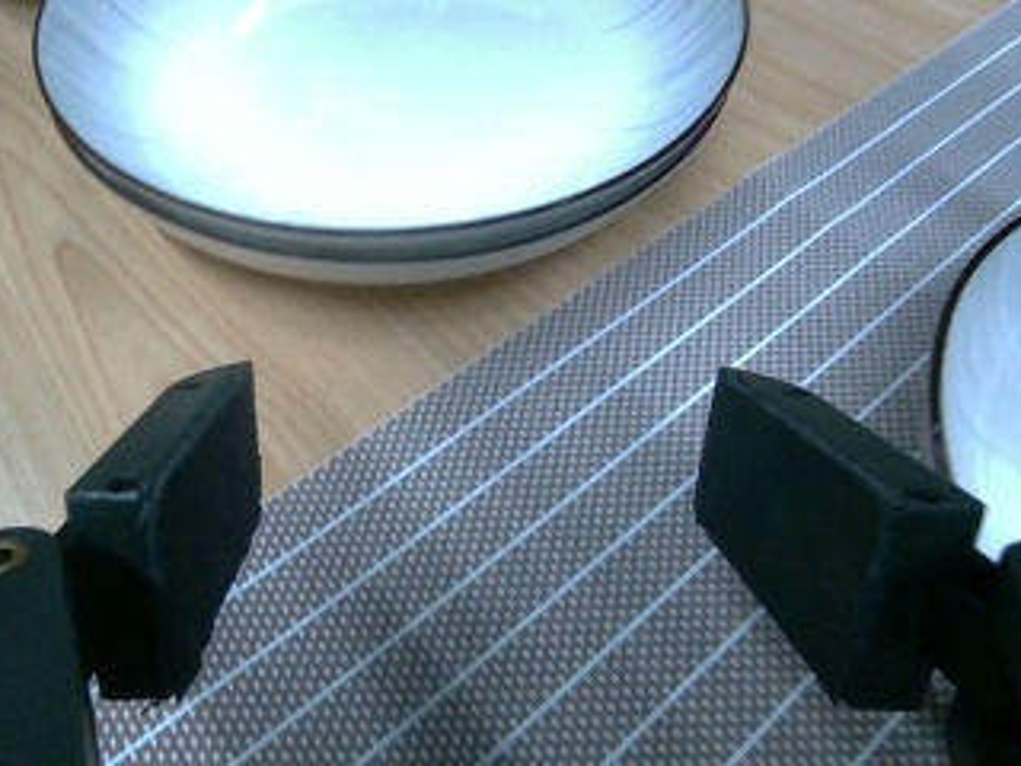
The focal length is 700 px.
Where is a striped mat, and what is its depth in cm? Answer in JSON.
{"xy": [566, 592], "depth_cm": 13.2}
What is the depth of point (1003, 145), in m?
0.197
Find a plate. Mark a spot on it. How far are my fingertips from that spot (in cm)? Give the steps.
Where the fingertips would meet: pixel (465, 422), depth: about 11.2 cm
Plate: pixel (390, 119), depth: about 19.3 cm
Forward = object depth - fingertip depth = 19.3 - 11.2 = 8.1 cm
Right of the fingertips: about -1.4 cm
Down from the fingertips: about -8.0 cm
Total distance = sqrt(forward^2 + right^2 + down^2) = sqrt(8.1^2 + (-1.4)^2 + (-8.0)^2) = 11.5 cm
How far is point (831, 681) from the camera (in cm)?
7.4
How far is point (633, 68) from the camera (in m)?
0.191
